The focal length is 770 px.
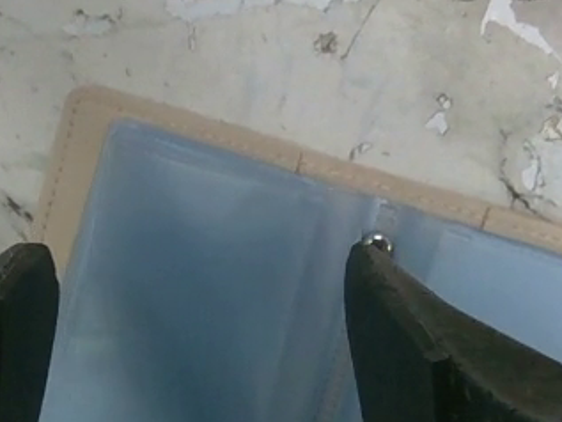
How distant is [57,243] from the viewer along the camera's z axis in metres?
0.190

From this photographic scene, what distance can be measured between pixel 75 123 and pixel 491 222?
0.331 ft

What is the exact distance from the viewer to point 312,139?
0.179 metres

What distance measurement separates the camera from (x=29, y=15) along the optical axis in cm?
18.5

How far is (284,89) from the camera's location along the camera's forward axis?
179 mm

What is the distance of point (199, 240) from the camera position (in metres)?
0.185

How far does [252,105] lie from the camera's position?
18.0cm

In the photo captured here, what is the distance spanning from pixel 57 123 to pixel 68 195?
0.060 ft

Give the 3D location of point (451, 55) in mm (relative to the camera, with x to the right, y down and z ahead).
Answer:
(38, -35, 173)

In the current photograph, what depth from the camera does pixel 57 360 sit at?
194 millimetres

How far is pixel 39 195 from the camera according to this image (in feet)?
0.622

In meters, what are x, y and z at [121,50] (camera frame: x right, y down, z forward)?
(-0.039, -0.039, 0.183)

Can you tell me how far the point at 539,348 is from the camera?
17.7cm

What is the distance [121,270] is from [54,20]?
64 millimetres

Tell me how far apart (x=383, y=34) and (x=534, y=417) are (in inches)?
4.75

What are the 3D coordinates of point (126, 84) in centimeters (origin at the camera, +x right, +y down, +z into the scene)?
(-3.8, -3.1, 18.3)

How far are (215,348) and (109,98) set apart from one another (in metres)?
0.066

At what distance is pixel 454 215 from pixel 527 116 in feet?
0.088
